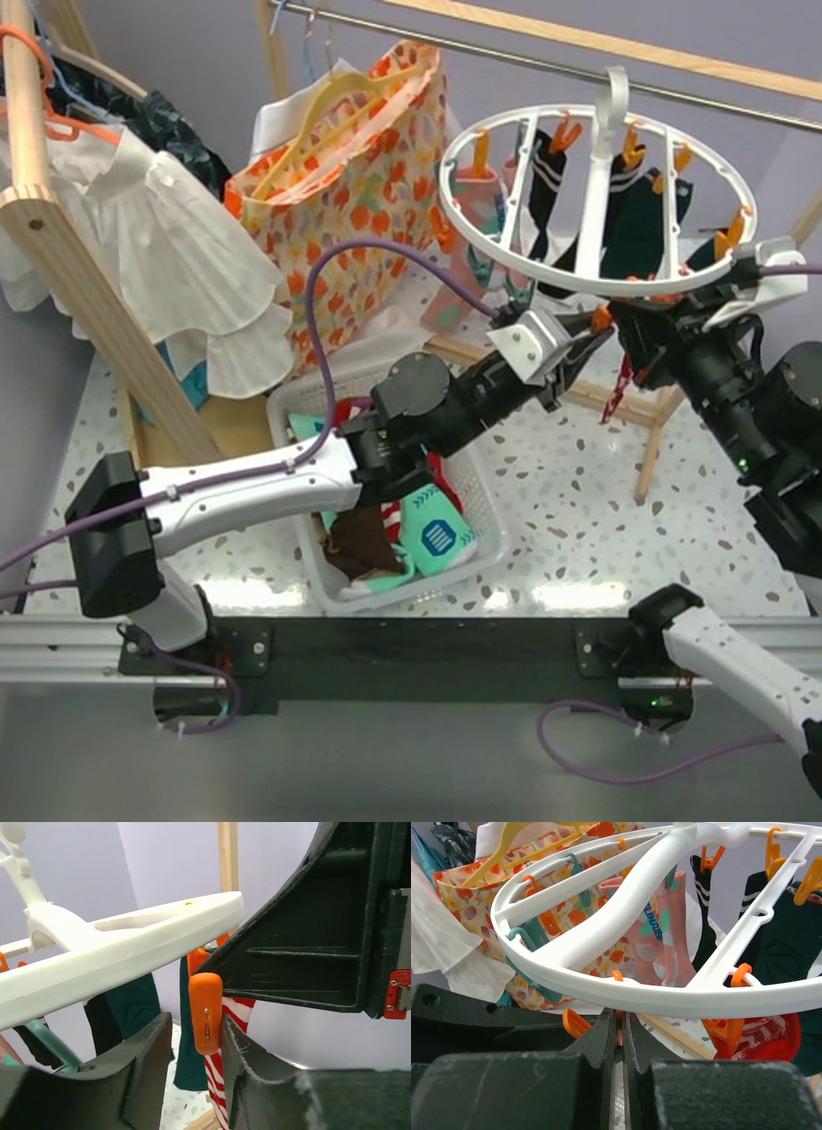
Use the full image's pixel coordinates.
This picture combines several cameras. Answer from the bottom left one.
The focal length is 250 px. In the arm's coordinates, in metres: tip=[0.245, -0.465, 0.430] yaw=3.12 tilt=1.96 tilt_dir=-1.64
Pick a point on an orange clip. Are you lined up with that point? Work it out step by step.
Orange clip: pixel (206, 1013)
Spot straight below the gripper: (195, 1019)
Error right in the image ≈ 0.007 m
Error up in the image ≈ -0.015 m, ignoring height (the point only appears above the landing spot because of the viewpoint)
Image right, in the arm's axes = (cos(yaw), sin(yaw)) = (cos(3.12), sin(3.12)) = (-1.000, 0.022)
Image up, in the arm's axes = (-sin(yaw), cos(yaw)) = (-0.022, -1.000)
Move = error right × image right + error up × image up = 0.007 × (-1.000, 0.022) + (-0.015) × (-0.022, -1.000) = (-0.007, 0.015) m
Target = tip + move = (0.245, -0.465) + (-0.007, 0.015) = (0.238, -0.450) m
Length of the move = √((-0.007)² + 0.015²) = 0.017 m
Lined up (within 0.02 m)? 0.017 < 0.02, so yes
